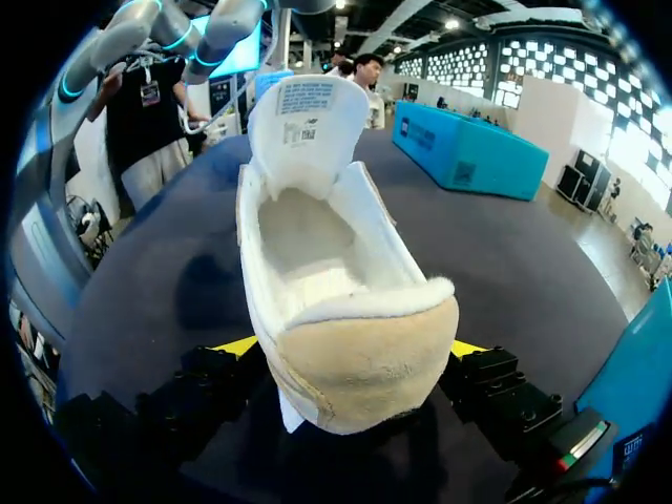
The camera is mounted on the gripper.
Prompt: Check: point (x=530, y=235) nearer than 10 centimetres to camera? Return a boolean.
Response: False

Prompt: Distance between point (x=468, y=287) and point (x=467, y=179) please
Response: About 26.4 centimetres apart.

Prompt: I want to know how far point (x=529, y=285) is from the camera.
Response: The camera is 21.3 centimetres from point (x=529, y=285).

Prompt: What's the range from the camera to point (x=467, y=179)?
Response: I'd estimate 36.7 centimetres.

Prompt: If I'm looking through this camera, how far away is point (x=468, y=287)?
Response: That's 20.9 centimetres.

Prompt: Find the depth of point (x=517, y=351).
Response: Estimated at 15.1 centimetres.

